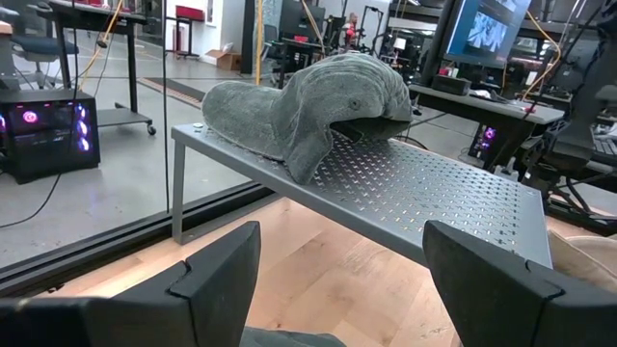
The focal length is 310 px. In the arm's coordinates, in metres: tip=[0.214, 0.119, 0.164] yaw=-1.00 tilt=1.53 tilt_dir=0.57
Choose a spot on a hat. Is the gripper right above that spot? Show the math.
Hat: pixel (343, 96)
Spot straight below the gripper: below the image
Error right in the image ≈ 0.012 m
Error up in the image ≈ 0.166 m
Image right, in the arm's axes = (cos(yaw), sin(yaw)) = (cos(-1.00), sin(-1.00)) = (0.540, -0.841)
Image up, in the arm's axes = (-sin(yaw), cos(yaw)) = (0.841, 0.540)
Move = error right × image right + error up × image up = 0.012 × (0.540, -0.841) + 0.166 × (0.841, 0.540) = (0.146, 0.080) m
Goal = tip + move = (0.214, 0.119) + (0.146, 0.080) = (0.360, 0.199) m
Length of the move = √(0.146² + 0.080²) = 0.166 m
Lined up (within 0.02 m)? 0.166 ≥ 0.02, so no
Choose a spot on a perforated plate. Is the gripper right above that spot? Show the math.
Perforated plate: pixel (387, 186)
Spot straight below the gripper: below the image
Error right in the image ≈ 0.062 m
Error up in the image ≈ 0.153 m
Image right, in the arm's axes = (cos(yaw), sin(yaw)) = (cos(-1.00), sin(-1.00)) = (0.540, -0.841)
Image up, in the arm's axes = (-sin(yaw), cos(yaw)) = (0.841, 0.540)
Move = error right × image right + error up × image up = 0.062 × (0.540, -0.841) + 0.153 × (0.841, 0.540) = (0.162, 0.030) m
Goal = tip + move = (0.214, 0.119) + (0.162, 0.030) = (0.376, 0.149) m
Length of the move = √(0.162² + 0.030²) = 0.165 m
Lined up (within 0.02 m)? 0.165 ≥ 0.02, so no
